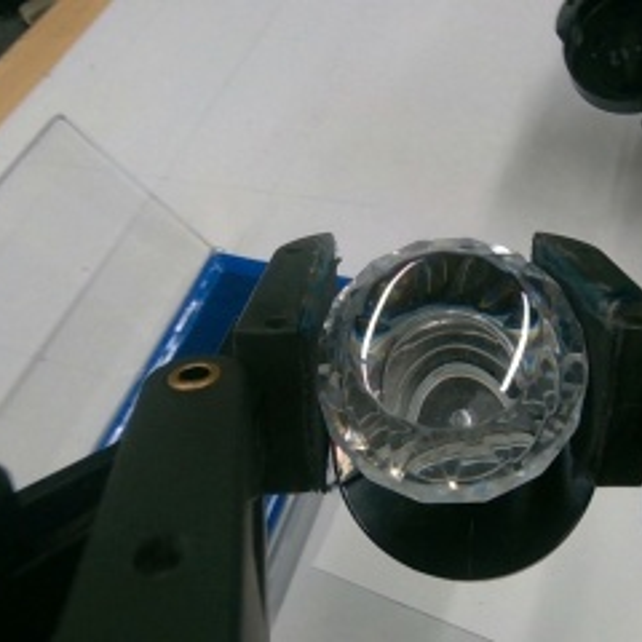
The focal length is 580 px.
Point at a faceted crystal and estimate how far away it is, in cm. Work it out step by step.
Pixel: (453, 370)
Opposite edges: (453, 242), (453, 501)
Span in pixels = 501 - 242 = 259 px
Actual span ≈ 4.3 cm
Distance from the camera = focal length * actual span / span in pixels = 580 * 4.3 / 259 = 9.6 cm
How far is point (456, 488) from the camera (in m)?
0.087
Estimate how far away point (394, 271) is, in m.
0.100
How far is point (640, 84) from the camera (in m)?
0.216
